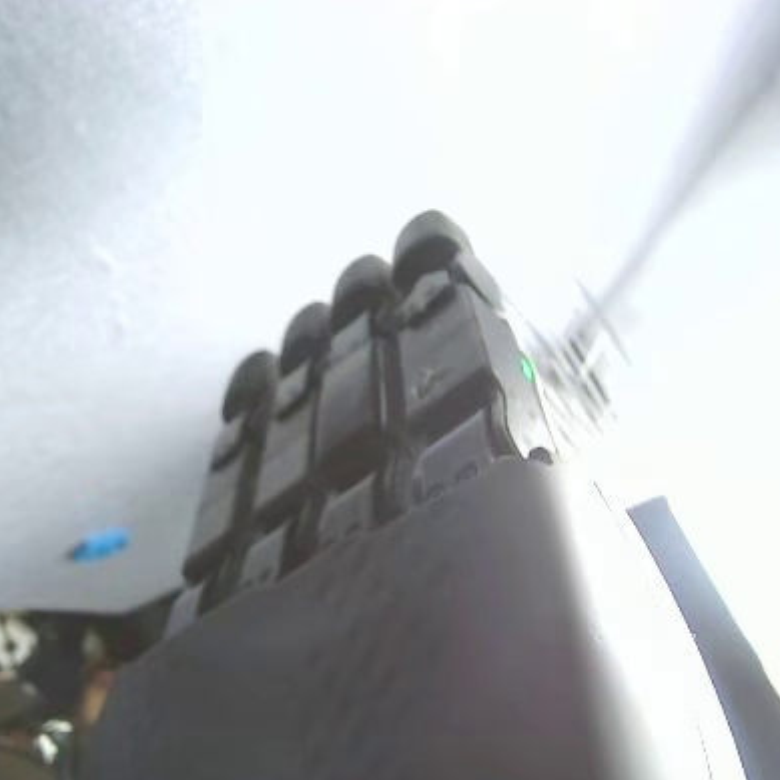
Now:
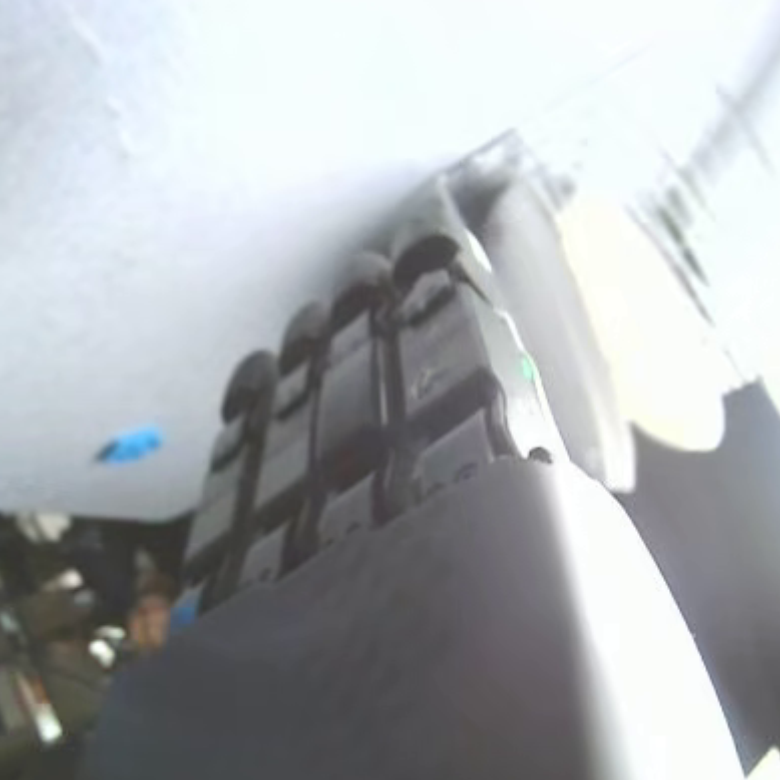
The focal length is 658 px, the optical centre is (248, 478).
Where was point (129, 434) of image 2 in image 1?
[98, 536]
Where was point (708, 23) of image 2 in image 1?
[590, 218]
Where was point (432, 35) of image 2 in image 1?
[365, 243]
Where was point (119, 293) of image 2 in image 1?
[104, 425]
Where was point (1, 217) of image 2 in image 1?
[16, 375]
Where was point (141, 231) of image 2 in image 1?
[128, 380]
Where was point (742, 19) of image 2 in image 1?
[618, 213]
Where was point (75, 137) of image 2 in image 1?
[84, 320]
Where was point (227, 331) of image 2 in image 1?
[194, 450]
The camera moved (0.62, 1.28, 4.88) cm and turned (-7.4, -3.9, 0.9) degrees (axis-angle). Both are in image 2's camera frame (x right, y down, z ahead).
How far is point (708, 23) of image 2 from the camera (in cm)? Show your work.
Match in image 1: (590, 218)
Lens distortion: too large to triangulate
Depth by eye ≈ 33.0 cm
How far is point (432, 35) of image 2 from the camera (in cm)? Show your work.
Match in image 1: (365, 243)
Lens distortion: small
Corrected for the turn = (365, 243) rotated by (7.4, 3.9, -0.9) degrees = (415, 135)
Parallax in y = 135 - 35 = 100 px
Pixels from centre = 135 - 478 = -343 px
Depth = (focal length * move down - pixels from centre * move ahead) / parallax = (658 * 1.28 - (-343) * 4.88) / 100 = (842.24 - (-1673.84)) / 100 = 2516.08 / 100 = 25.2 cm
